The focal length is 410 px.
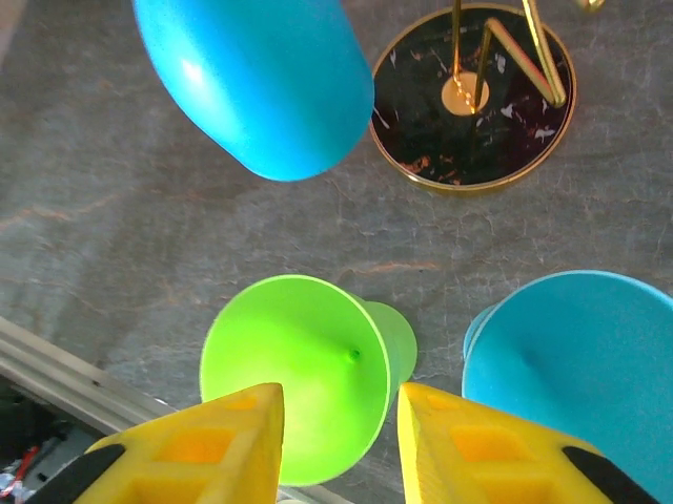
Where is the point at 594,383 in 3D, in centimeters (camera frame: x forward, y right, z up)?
(20.5, 12.8, -6.8)

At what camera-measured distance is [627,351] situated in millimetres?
177

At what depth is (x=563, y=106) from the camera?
11.69 inches

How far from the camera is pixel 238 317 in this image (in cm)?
18.9

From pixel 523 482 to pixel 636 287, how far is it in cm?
11.6

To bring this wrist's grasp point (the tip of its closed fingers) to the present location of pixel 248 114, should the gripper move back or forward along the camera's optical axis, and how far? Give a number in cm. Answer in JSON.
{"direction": "forward", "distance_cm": 6.1}

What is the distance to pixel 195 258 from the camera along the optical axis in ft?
1.245

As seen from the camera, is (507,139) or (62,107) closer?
(507,139)

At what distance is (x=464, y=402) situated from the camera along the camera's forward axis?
0.079 m

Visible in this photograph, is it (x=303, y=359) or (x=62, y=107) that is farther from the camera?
(x=62, y=107)

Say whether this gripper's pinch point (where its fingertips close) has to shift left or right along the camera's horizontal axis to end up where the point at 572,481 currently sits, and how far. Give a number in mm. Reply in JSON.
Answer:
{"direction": "right", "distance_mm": 31}

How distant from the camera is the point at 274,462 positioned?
0.084 meters

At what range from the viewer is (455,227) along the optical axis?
0.323m

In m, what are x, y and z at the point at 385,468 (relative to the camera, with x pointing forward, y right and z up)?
(0.307, 0.034, -0.166)

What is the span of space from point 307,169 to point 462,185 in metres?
0.154

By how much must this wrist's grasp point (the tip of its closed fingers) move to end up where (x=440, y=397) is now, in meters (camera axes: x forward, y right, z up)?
(-0.011, 0.020, 0.005)

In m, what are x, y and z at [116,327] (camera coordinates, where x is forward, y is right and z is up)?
(0.391, -0.215, -0.075)

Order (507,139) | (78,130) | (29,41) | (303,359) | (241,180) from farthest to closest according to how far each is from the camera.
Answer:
1. (29,41)
2. (78,130)
3. (241,180)
4. (507,139)
5. (303,359)

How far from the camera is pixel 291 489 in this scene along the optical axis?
327mm

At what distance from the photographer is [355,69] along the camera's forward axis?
0.176 m

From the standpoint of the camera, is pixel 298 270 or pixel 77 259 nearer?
pixel 298 270

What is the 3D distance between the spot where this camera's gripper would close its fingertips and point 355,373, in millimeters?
169

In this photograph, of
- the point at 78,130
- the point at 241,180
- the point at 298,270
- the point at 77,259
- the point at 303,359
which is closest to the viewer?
the point at 303,359

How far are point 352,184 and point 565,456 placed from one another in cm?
30.3

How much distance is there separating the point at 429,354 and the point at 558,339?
0.111 metres

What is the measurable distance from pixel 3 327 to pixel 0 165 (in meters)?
0.186

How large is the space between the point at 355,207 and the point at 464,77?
0.132 meters
